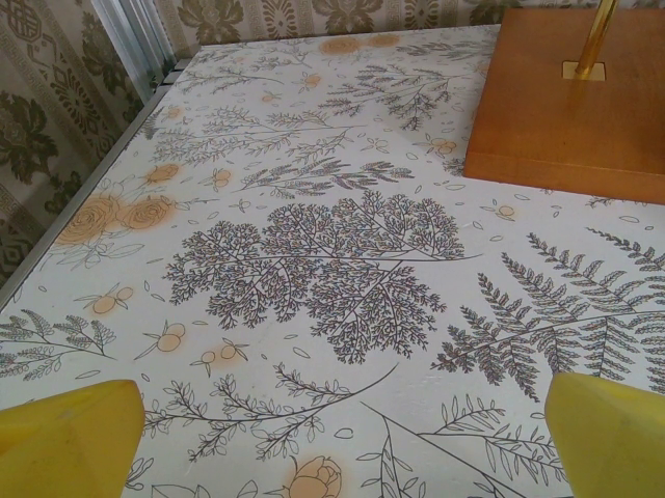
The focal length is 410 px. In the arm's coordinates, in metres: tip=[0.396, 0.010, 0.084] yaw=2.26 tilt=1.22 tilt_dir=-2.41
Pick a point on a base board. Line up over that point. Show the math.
Base board: at (569, 99)
Spot straight below the gripper: (363, 478)
Gap right in the image ≈ 0.139 m
Gap up in the image ≈ 0.199 m
Image right, in the arm's axes = (cos(yaw), sin(yaw)) = (cos(2.26), sin(2.26)) = (-0.636, 0.772)
Image up, in the arm's axes = (-sin(yaw), cos(yaw)) = (-0.772, -0.636)
Move = gap right · image right + gap up · image up = 0.139 · (-0.636, 0.772) + 0.199 · (-0.772, -0.636) = (-0.242, -0.019) m
Goal = tip + move = (0.396, 0.010) + (-0.242, -0.019) = (0.154, -0.009) m
Distance to move = √((-0.242)² + (-0.019)²) = 0.243 m
Lined up to begin with (within 0.02 m)? 0.243 ≥ 0.02, so no
